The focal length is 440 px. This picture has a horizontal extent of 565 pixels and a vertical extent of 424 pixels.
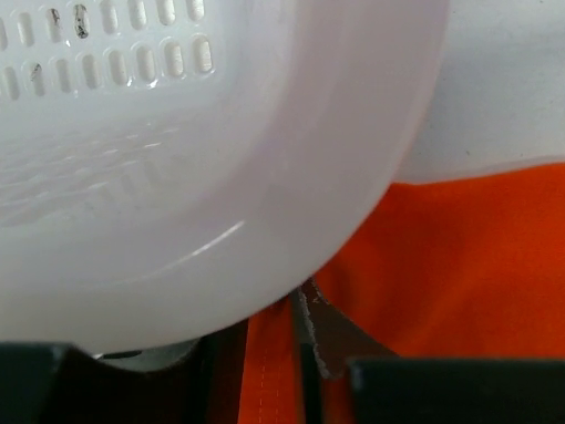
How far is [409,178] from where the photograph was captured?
0.146 m

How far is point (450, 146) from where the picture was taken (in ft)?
0.462

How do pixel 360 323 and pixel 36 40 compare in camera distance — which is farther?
pixel 36 40

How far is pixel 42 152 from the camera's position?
0.153 metres

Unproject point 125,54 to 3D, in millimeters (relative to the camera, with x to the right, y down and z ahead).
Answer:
(-52, -53, 146)

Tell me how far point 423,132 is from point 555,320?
0.279 feet

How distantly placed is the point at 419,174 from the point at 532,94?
42 mm

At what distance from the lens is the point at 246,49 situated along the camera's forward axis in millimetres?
142

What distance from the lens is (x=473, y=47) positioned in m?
0.135

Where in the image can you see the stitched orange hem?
(271, 419)

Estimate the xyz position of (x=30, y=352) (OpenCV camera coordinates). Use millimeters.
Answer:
(-24, 13, 40)

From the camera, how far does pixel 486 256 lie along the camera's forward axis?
15.7 centimetres

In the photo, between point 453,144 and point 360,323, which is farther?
point 453,144

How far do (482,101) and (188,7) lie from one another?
0.325ft

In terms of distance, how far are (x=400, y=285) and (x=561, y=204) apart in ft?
0.203

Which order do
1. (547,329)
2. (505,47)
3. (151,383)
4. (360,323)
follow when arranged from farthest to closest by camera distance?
(547,329), (505,47), (360,323), (151,383)

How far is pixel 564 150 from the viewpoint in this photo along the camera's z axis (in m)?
0.137

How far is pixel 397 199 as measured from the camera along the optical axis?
15.8cm
